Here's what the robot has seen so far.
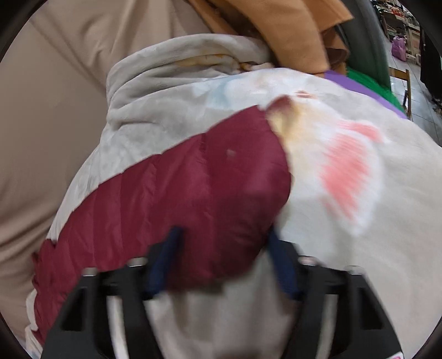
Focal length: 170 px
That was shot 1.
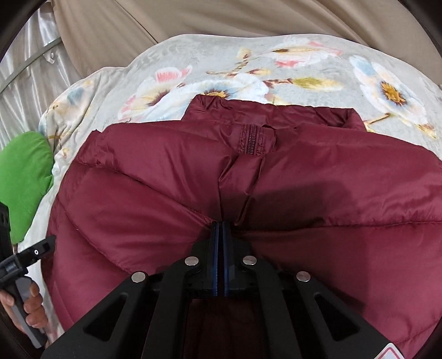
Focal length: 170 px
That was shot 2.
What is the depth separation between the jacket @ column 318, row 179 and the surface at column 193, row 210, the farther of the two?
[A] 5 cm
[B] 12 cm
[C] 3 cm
C
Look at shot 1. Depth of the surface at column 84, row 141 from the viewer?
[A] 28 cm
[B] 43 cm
B
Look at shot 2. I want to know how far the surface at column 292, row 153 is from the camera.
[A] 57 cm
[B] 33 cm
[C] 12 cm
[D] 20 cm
C
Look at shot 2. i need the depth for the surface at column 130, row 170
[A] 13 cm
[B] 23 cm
A
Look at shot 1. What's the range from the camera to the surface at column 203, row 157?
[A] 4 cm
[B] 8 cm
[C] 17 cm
C
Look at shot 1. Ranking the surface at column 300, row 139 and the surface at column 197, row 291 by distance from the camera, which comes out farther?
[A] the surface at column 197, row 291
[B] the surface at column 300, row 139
B
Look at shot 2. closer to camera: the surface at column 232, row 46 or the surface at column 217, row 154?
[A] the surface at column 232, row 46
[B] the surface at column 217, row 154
B
